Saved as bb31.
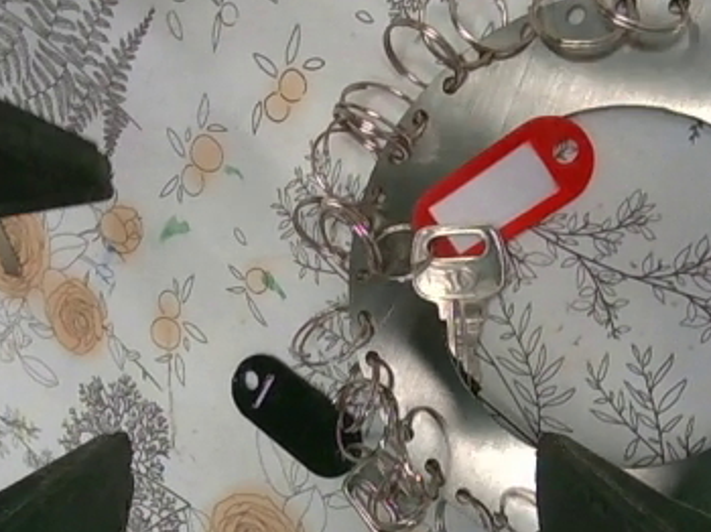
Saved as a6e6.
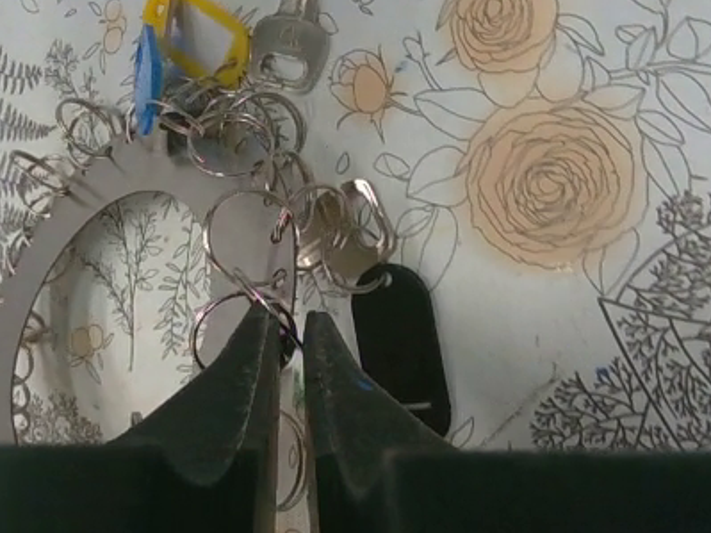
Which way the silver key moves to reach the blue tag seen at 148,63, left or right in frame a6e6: left.
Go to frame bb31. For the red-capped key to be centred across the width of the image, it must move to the left.
